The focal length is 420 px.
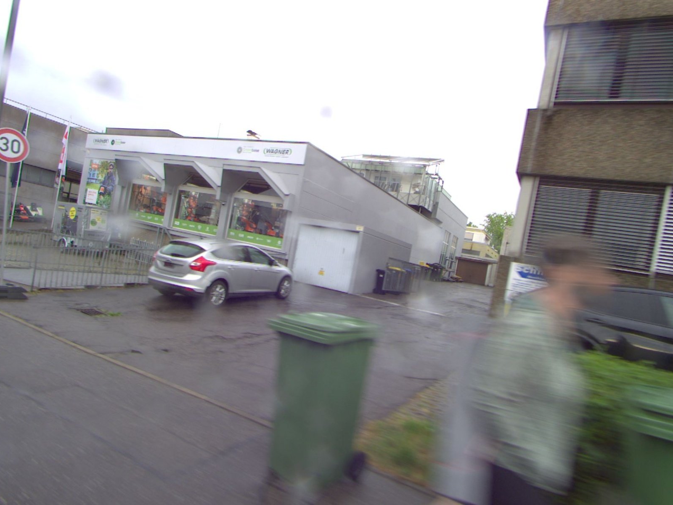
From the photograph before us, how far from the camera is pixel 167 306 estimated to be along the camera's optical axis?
29.5ft

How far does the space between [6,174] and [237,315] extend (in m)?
29.7

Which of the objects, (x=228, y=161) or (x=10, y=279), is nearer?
(x=10, y=279)

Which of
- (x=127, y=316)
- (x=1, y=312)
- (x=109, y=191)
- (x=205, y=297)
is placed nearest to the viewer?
(x=1, y=312)

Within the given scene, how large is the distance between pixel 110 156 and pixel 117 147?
802 millimetres

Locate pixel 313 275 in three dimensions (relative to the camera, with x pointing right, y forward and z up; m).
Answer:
(-0.91, 15.89, -0.84)

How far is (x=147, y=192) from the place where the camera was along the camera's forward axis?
22928 millimetres

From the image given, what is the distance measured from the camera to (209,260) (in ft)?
29.7

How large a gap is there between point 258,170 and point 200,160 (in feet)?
15.6

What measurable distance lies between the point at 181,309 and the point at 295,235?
25.7 feet

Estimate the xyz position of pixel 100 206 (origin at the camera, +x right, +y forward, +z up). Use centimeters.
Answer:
(-1276, 2202, 237)

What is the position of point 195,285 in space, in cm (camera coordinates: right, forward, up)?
(-301, 874, -68)

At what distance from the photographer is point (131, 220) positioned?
20652 millimetres

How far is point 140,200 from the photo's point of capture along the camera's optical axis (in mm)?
22615

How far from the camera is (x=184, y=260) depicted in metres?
8.77

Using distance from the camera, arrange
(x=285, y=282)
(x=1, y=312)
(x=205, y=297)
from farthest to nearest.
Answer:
(x=285, y=282) → (x=205, y=297) → (x=1, y=312)

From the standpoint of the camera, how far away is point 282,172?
1686 centimetres

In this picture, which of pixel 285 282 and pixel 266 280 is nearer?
pixel 266 280

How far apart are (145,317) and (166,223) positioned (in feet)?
43.1

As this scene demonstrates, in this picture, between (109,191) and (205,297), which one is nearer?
(205,297)

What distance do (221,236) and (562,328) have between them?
1766 cm

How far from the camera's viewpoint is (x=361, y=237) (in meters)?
15.0

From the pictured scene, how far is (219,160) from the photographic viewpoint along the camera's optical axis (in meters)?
18.4
